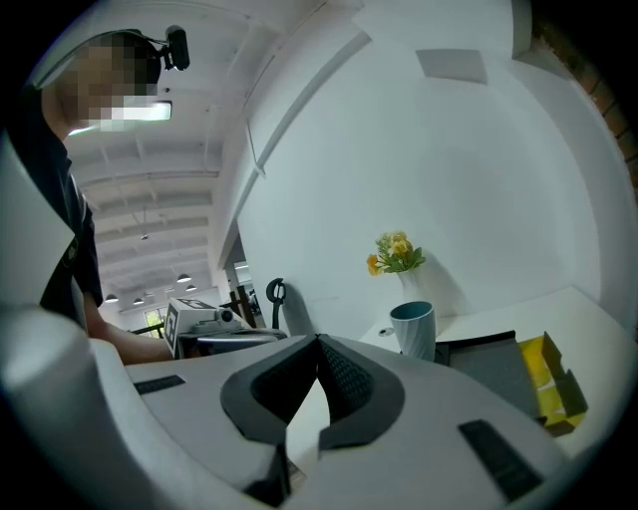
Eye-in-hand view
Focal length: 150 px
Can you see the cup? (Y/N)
Y

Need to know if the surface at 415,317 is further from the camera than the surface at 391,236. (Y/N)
N

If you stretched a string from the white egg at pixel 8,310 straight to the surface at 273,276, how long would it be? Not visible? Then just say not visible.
not visible

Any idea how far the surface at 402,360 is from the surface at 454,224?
524 mm

